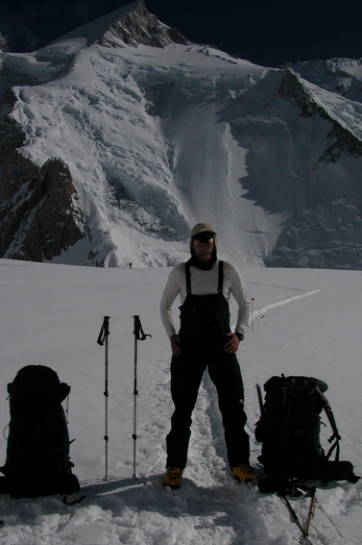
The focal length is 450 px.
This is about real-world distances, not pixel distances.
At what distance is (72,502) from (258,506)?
1.46m

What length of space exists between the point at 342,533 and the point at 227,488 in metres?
1.03

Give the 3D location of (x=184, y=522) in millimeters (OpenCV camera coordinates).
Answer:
(26, 1892, 3346)

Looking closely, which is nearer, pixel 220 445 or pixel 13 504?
pixel 13 504

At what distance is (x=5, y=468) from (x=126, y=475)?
108 centimetres

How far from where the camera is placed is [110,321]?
478 inches

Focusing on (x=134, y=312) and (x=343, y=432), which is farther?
(x=134, y=312)

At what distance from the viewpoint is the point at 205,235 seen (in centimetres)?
402

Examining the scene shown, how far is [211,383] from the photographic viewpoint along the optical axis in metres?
6.95

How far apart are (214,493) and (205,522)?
1.44ft

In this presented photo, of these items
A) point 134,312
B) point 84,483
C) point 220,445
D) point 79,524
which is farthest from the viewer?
point 134,312

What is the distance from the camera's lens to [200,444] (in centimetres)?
475

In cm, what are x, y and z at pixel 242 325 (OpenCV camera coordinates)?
(57, 51, 424)

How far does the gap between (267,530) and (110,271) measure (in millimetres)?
29316

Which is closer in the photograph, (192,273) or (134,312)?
(192,273)

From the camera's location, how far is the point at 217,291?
4006mm

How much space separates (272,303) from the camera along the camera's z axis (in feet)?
56.0

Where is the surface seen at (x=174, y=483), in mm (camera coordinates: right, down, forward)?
(-62, 1813, 3803)

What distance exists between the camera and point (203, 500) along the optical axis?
3.69 m

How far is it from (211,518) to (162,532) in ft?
1.44

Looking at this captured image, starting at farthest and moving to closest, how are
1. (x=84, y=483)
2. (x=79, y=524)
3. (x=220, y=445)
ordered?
(x=220, y=445)
(x=84, y=483)
(x=79, y=524)

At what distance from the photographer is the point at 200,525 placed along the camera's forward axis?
333 centimetres

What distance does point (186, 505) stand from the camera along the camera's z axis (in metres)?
3.59
